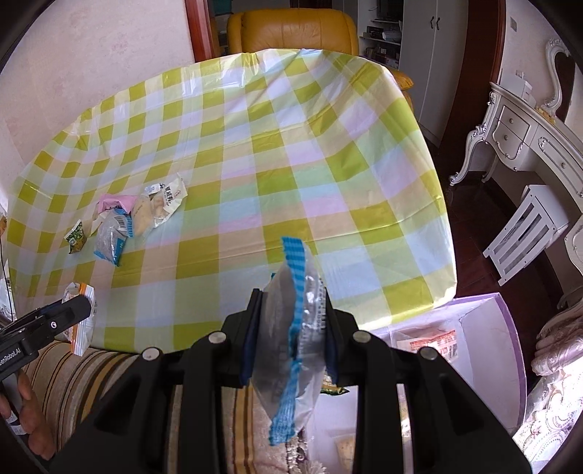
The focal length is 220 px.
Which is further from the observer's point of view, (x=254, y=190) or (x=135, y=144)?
(x=135, y=144)

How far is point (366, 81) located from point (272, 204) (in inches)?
10.04

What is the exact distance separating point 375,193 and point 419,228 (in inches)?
3.07

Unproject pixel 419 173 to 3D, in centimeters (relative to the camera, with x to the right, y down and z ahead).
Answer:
(16.1, -8.3, 23.9)

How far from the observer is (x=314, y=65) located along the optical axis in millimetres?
418

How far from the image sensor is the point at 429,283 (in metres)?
0.22

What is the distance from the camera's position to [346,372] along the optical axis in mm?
66

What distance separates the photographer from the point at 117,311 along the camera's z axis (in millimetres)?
213

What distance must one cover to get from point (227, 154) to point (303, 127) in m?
0.15

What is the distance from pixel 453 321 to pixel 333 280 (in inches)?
10.98

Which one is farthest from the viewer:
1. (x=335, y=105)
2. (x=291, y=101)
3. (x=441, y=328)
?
(x=291, y=101)

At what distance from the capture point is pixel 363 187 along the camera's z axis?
29.8cm

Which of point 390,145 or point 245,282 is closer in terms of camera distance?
point 245,282

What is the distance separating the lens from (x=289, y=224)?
277 millimetres

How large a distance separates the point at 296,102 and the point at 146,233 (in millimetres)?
380

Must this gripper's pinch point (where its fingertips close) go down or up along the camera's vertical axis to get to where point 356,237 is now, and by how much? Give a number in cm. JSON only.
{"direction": "up", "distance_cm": 3.9}

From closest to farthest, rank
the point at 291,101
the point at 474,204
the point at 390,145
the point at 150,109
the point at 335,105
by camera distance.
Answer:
1. the point at 390,145
2. the point at 335,105
3. the point at 291,101
4. the point at 150,109
5. the point at 474,204

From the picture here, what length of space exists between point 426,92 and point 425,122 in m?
0.29

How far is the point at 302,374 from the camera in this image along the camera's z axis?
0.250 ft

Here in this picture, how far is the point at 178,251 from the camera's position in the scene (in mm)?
262

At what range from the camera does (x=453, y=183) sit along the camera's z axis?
46.28 inches

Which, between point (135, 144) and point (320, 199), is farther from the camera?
point (135, 144)

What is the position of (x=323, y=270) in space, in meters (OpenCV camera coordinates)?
(0.035, 0.032, 0.238)

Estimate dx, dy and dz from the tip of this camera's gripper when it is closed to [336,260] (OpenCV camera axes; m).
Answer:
(0.050, -0.015, 0.115)

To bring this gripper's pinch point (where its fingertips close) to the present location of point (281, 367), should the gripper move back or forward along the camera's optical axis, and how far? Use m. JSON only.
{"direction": "back", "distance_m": 0.049}

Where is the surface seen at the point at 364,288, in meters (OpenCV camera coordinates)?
(0.077, 0.050, 0.223)

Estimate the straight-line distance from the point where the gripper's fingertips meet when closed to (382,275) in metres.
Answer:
0.14
